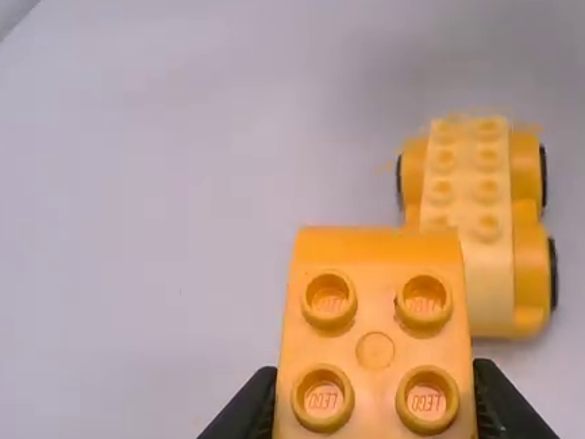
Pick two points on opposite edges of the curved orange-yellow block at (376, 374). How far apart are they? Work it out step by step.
Actual span ≈ 3.1 cm
Edges: (278, 374), (472, 374)
Span in pixels = 472 − 278 = 194 px
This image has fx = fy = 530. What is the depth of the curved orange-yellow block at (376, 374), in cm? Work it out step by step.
Distance from the camera = focal length × actual span ÷ span in pixels = 530 × 3.1 ÷ 194 = 8.5 cm
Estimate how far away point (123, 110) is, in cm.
34.7
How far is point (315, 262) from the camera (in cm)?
9.7
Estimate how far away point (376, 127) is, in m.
0.284
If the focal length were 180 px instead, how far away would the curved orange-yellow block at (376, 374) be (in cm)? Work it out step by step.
Distance from the camera = focal length × actual span ÷ span in pixels = 180 × 3.1 ÷ 194 = 2.9 cm
